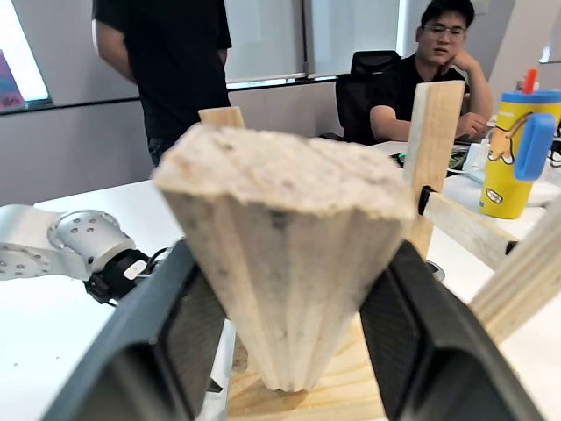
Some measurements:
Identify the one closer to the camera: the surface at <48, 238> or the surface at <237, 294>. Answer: the surface at <237, 294>
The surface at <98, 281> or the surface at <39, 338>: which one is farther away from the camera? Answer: the surface at <39, 338>
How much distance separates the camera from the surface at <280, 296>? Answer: around 7.0 centimetres
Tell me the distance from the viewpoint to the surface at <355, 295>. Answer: around 7.2 centimetres
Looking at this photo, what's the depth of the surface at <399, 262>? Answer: around 6.6 centimetres
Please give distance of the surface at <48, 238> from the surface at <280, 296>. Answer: around 27.2 centimetres
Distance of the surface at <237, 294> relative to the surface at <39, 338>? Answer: around 37.6 centimetres
